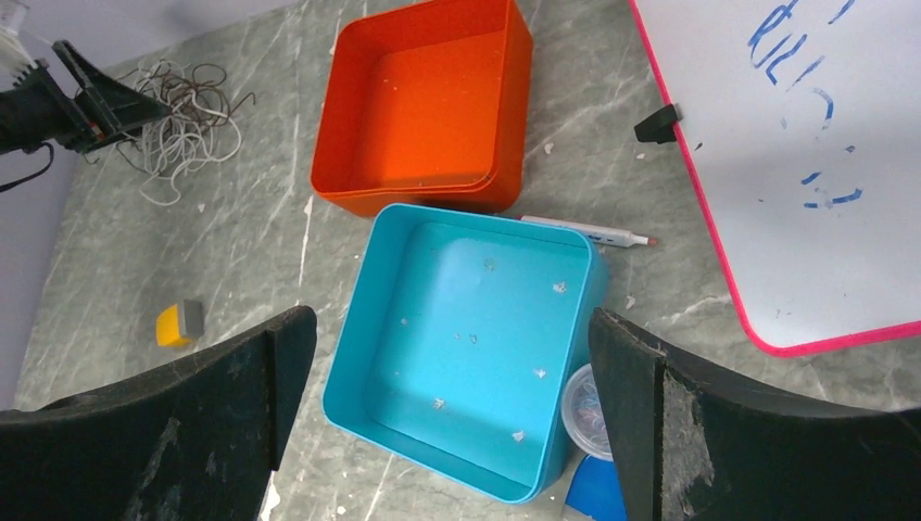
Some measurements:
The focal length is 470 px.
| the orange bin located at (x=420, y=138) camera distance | 459mm |
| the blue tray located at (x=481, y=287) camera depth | 397mm |
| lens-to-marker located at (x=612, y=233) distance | 353mm |
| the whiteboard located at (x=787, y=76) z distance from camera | 248mm |
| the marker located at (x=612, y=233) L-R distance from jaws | Right: 112mm |
